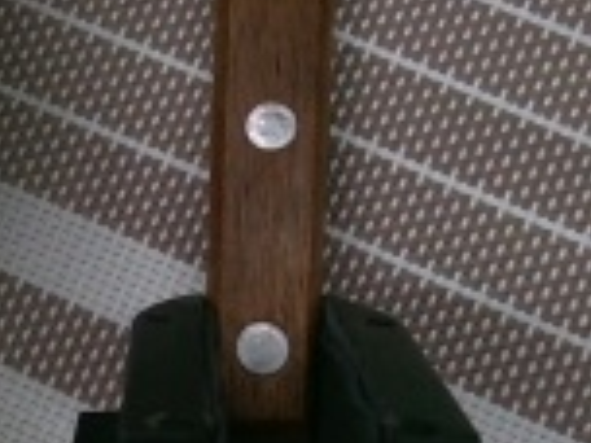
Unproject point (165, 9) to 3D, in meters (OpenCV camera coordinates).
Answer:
(-0.019, -0.030, 0.123)

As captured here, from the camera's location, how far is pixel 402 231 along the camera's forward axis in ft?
0.394

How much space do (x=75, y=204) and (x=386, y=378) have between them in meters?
0.057

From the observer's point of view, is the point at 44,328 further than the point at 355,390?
Yes

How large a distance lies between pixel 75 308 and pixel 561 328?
6.6cm

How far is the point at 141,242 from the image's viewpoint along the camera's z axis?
116 mm

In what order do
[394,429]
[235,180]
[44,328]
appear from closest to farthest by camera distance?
[394,429] < [235,180] < [44,328]

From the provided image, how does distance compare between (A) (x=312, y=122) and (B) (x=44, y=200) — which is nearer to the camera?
(A) (x=312, y=122)

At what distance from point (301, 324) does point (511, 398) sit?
0.041 meters

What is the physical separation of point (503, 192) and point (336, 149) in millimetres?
24

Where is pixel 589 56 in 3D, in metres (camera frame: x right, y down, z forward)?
(0.040, -0.023, 0.127)

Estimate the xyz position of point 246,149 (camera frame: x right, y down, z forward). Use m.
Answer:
(-0.005, -0.008, 0.091)

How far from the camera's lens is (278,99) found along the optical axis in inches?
3.63

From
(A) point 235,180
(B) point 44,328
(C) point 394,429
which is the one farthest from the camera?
(B) point 44,328

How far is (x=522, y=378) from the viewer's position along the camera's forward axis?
11.7 centimetres

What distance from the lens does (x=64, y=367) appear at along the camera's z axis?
112mm

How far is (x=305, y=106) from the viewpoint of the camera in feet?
0.303

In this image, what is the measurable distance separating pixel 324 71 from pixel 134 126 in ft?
0.120

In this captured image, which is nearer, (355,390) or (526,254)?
(355,390)

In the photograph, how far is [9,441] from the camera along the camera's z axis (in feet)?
0.359

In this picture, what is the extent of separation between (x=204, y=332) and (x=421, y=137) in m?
0.051

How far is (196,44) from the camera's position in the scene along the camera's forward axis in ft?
0.402

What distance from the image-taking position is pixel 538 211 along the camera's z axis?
12.2 centimetres
